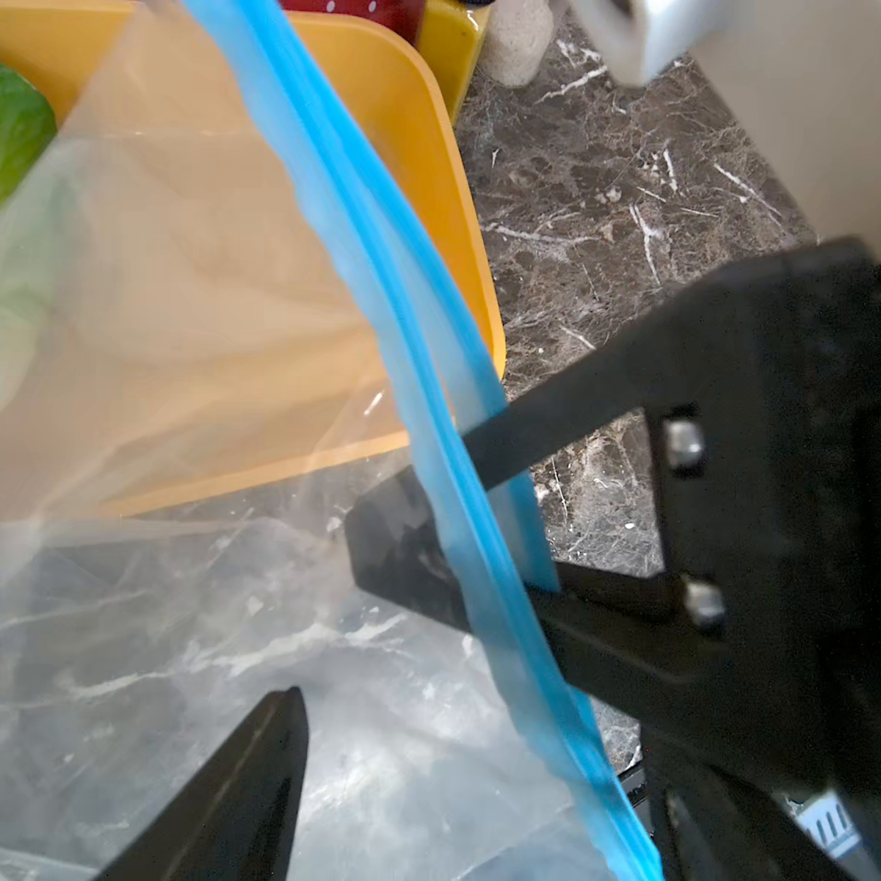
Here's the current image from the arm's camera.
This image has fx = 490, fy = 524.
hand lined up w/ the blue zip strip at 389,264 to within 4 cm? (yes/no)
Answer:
No
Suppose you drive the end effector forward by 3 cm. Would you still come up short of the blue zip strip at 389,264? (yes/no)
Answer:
No
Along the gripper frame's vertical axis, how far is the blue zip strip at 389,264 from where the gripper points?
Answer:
7.6 cm up
